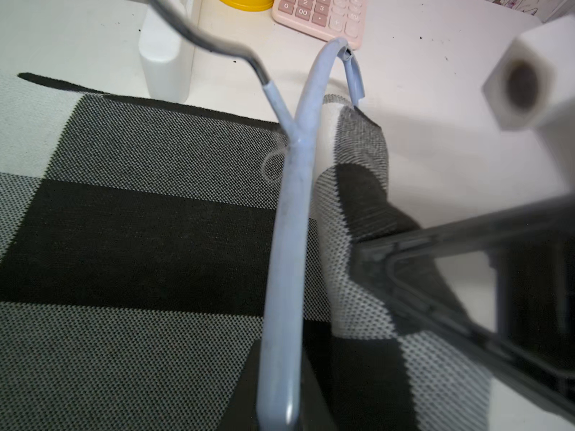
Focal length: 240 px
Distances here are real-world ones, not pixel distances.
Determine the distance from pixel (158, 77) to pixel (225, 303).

In the real scene, pixel (158, 77) and pixel (225, 303) are separated by 17.4 cm, point to point.

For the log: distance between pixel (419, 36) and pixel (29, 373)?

The straight-line distance between pixel (419, 36) and pixel (29, 373) is 53.6 cm.

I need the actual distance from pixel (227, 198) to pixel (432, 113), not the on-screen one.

Between pixel (227, 198) and pixel (432, 113), the distance is 27.6 cm.

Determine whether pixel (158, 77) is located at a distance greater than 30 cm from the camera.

No

